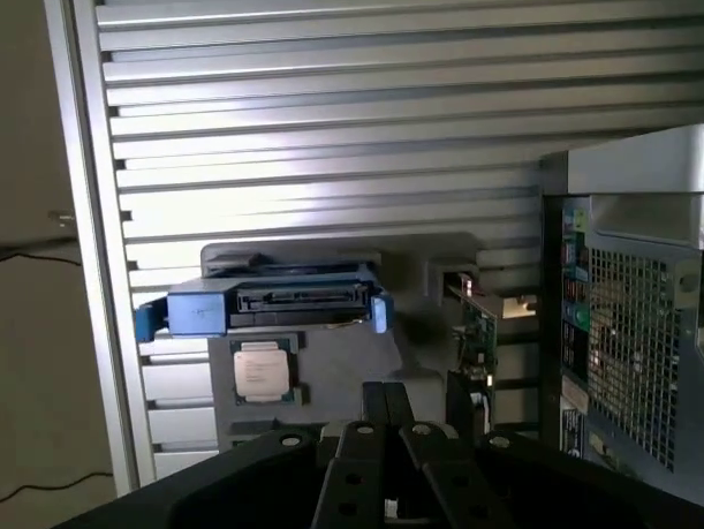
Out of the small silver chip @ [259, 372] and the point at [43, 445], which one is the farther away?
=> Probably the point at [43, 445].
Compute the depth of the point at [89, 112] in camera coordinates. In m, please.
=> Its depth is about 0.349 meters.
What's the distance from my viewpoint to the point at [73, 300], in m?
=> Its depth is about 1.253 meters.
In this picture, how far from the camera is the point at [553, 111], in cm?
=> The depth is 34.9 centimeters.
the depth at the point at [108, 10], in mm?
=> The camera is 339 millimeters from the point at [108, 10].
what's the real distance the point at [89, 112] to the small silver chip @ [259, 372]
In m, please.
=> They're about 0.243 meters apart.
